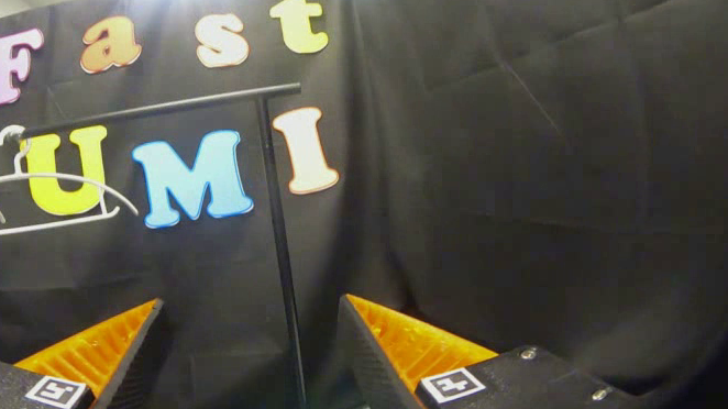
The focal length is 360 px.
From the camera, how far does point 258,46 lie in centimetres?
105.4

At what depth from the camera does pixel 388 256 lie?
47.22 inches

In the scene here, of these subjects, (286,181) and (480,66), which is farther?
(286,181)

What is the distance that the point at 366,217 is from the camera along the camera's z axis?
1197mm

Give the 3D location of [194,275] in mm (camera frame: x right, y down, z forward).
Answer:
(-489, 261, 959)

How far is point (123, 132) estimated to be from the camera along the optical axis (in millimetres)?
881

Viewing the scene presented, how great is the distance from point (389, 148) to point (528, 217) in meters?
0.58

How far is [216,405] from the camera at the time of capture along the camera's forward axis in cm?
97.2

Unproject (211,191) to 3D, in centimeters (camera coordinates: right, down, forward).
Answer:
(-46.0, -3.6, 100.3)

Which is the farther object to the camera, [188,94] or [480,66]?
[188,94]

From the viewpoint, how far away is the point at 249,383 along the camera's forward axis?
102.2 cm

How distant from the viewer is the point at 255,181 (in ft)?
3.46

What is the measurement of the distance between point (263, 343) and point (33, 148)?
105.1cm

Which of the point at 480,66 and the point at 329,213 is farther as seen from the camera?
the point at 329,213

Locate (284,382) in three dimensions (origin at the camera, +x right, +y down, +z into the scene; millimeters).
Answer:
(-213, 716, 1078)

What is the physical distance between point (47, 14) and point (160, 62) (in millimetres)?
554

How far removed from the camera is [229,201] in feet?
3.37

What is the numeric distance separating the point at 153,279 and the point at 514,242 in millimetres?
972

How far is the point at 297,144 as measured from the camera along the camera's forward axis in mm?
1103

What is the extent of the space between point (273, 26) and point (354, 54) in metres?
0.32

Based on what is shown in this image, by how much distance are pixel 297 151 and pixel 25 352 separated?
1.26 m
